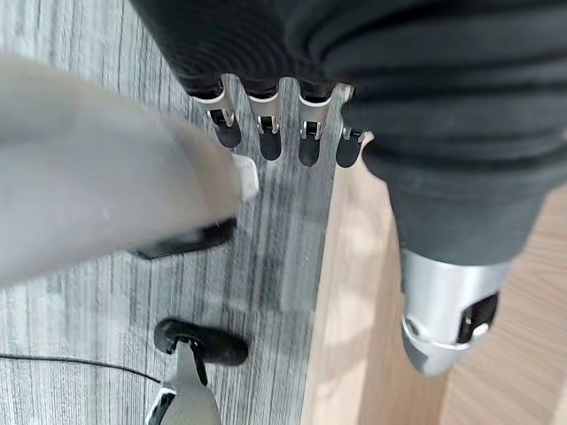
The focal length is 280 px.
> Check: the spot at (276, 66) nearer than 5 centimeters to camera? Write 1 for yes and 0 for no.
0
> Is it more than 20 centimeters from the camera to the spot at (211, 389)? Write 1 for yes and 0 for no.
1
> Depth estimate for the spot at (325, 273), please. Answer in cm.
Its depth is about 58.4 centimeters.
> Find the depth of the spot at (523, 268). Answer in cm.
I'd estimate 52.4 centimeters.
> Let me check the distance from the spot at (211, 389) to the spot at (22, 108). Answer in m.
0.636 meters or so.
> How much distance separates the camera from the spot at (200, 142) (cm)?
Somewhere near 18.0 centimeters.
